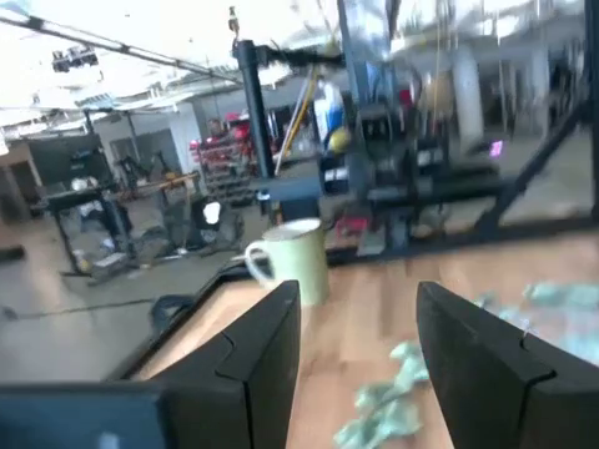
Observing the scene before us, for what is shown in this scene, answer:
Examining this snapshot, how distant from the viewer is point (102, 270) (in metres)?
3.377

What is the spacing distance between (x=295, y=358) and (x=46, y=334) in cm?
300.4

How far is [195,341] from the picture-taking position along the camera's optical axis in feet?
1.568

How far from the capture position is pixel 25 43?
3.299 metres

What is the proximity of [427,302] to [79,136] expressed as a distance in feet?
12.691

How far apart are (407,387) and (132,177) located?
3.610 m

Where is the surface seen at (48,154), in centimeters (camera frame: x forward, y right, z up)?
(331.6, -199.5, 56.0)

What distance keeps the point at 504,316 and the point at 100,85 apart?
3769 mm

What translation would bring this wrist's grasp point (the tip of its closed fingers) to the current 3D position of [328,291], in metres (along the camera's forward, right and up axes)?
(0.398, 0.021, -0.064)

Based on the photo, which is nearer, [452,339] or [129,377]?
[452,339]

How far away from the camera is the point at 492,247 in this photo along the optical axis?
1.679 feet

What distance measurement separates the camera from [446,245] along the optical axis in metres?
0.557

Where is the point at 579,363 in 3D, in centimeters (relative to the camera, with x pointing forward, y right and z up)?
(6.0, 4.4, -2.2)

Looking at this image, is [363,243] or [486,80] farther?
[486,80]

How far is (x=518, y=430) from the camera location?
5.8cm

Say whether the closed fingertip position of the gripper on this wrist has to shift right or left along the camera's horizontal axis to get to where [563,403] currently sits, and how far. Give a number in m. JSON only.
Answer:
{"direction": "right", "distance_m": 0.017}

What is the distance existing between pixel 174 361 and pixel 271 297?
1.310 feet

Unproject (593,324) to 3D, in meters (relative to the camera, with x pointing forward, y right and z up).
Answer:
(0.329, 0.252, -0.086)

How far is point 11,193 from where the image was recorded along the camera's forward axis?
3.448 m

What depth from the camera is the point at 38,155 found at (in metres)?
3.278

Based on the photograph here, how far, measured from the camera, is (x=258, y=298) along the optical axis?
0.539m

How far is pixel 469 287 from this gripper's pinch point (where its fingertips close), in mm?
374

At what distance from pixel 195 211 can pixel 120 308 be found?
963mm

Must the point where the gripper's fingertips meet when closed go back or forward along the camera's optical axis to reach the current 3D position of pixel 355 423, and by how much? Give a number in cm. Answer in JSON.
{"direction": "forward", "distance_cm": 19.0}

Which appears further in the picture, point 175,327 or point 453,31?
point 453,31

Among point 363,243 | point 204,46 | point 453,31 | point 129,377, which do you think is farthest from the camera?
point 204,46

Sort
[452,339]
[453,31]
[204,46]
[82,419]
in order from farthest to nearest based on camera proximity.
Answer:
[204,46]
[453,31]
[452,339]
[82,419]
